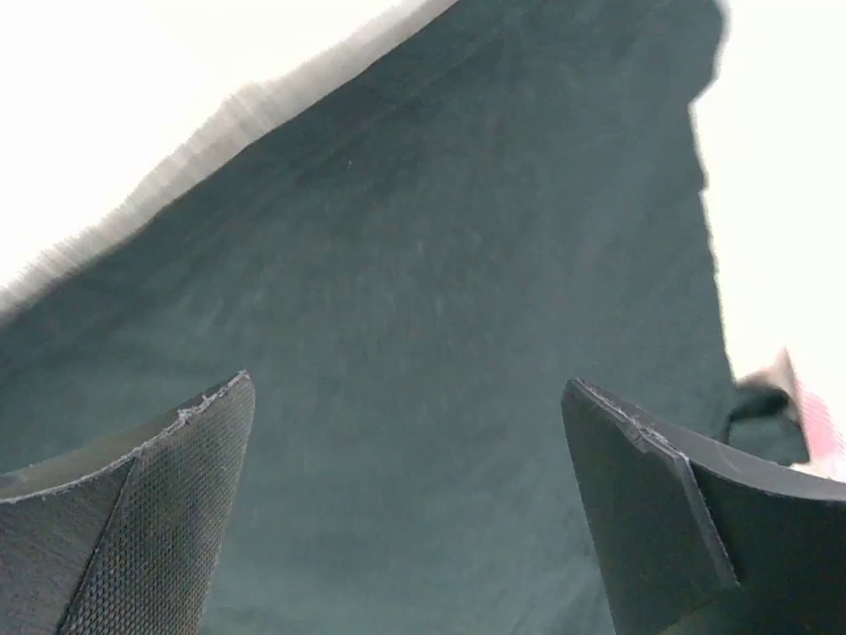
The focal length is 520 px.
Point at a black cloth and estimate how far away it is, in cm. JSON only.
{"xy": [471, 232], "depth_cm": 29.5}
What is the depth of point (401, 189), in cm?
26.8
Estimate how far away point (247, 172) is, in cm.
24.0
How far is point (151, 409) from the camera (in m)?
0.257
